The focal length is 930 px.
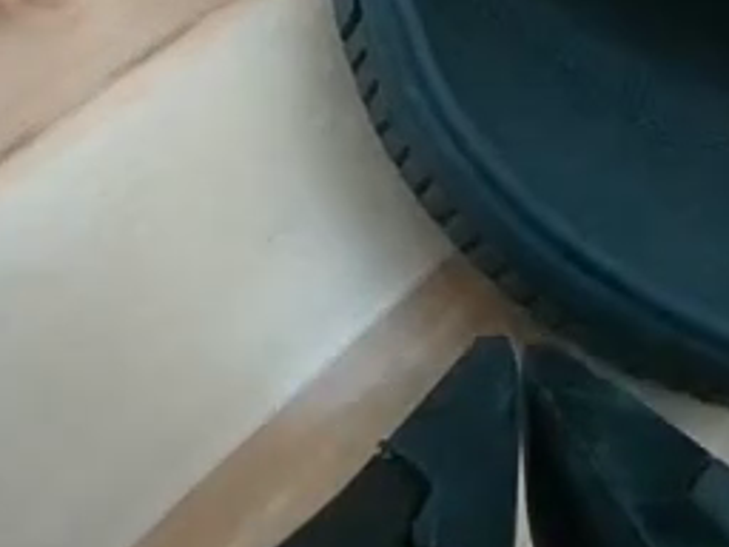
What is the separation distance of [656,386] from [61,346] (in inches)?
3.09

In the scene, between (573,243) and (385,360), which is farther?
(385,360)

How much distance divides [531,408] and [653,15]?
57mm

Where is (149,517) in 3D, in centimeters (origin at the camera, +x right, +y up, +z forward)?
(-2.5, -2.9, 11.3)

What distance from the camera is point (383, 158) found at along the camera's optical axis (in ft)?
0.42

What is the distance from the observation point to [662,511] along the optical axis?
6.5cm

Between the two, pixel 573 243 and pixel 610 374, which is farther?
pixel 610 374

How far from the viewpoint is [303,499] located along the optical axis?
0.12 metres

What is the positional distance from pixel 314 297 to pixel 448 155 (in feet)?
0.10

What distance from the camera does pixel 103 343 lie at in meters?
0.12

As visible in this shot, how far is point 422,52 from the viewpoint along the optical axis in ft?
0.34

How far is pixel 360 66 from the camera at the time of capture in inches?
4.47

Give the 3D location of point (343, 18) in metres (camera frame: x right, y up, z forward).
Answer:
(-0.003, 0.032, 0.115)

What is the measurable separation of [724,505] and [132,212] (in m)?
0.08

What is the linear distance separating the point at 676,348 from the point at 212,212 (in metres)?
0.06

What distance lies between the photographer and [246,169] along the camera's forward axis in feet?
0.40

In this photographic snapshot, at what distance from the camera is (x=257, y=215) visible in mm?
122

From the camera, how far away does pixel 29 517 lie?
11.1cm

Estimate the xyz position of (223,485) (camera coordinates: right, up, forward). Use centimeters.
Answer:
(-1.7, -2.6, 11.5)
